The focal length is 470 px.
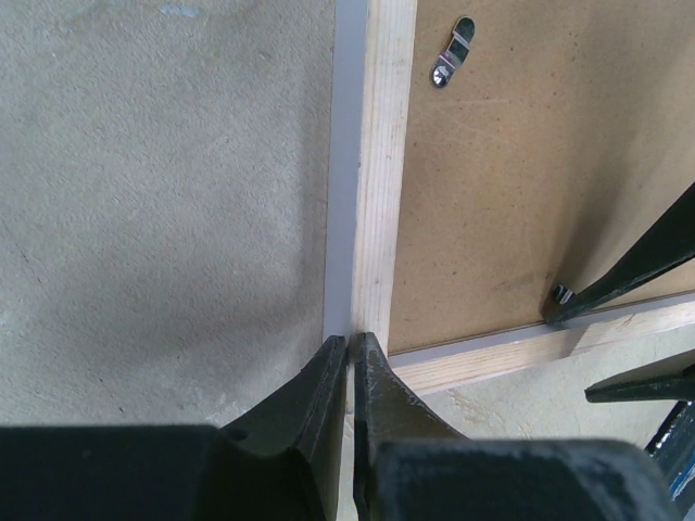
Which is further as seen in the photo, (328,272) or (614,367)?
(614,367)

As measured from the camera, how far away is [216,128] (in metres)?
0.132

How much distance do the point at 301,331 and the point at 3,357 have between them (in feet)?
0.269

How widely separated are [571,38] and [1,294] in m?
0.196

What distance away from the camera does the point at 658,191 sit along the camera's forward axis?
214 millimetres

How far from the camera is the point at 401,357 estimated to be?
0.570 ft

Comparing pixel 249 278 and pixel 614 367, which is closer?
pixel 249 278

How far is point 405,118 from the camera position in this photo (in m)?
0.135

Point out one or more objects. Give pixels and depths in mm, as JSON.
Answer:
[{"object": "metal turn clip", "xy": [450, 53], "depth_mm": 145}]

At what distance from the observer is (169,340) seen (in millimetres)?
143

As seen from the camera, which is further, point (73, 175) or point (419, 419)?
point (73, 175)

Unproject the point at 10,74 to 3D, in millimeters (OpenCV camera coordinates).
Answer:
(-76, -42, 110)

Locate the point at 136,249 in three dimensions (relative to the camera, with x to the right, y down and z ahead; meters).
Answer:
(-0.058, -0.003, 0.132)

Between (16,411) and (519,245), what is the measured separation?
0.174m

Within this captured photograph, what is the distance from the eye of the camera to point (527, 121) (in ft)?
0.550

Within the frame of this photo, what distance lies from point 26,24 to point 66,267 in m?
0.057

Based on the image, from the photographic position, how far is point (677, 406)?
319mm

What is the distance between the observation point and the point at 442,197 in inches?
6.36
